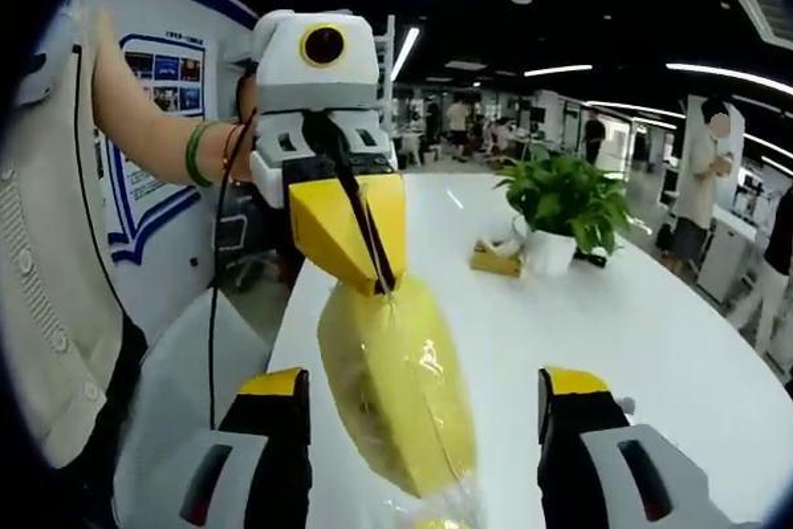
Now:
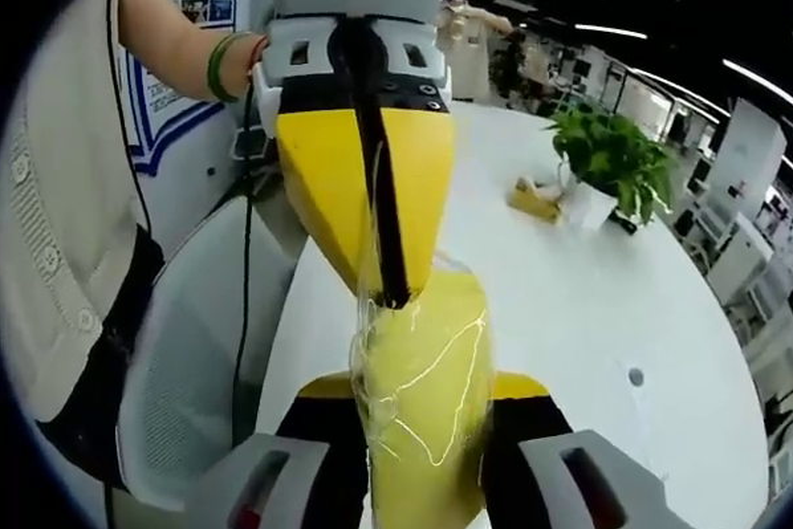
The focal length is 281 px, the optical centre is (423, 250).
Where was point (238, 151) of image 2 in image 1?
[217, 242]
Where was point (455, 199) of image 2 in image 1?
[418, 272]
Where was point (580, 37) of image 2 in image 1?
[531, 84]
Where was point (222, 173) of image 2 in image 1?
[204, 263]
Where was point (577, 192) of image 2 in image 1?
[534, 241]
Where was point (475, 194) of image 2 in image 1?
[438, 263]
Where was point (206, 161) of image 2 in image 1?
[188, 250]
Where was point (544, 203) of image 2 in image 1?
[505, 259]
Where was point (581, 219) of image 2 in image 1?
[545, 265]
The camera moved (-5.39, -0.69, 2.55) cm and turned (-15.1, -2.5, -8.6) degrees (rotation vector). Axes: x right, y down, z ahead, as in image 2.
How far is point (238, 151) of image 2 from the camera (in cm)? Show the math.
Match in image 1: (217, 242)
Lens distortion: too large to triangulate
Depth by eye ≈ 155.2 cm
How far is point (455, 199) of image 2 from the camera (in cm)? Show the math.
Match in image 1: (418, 272)
Lens distortion: small
With the camera's turn undone = (418, 272) rotated by (15.1, 2.5, 8.6) degrees = (433, 197)
Parallax in x = 433 − 455 = -22 px
Pixels from centre = 433 − 423 = 10 px
Depth = (focal length × move right − pixels from centre × move ahead) / parallax = (281 × (-5.39) − 10 × 2.55) / (-22) = (-1514.59 − 25.5) / (-22) = -1540.09 / (-22) = 70.0 cm
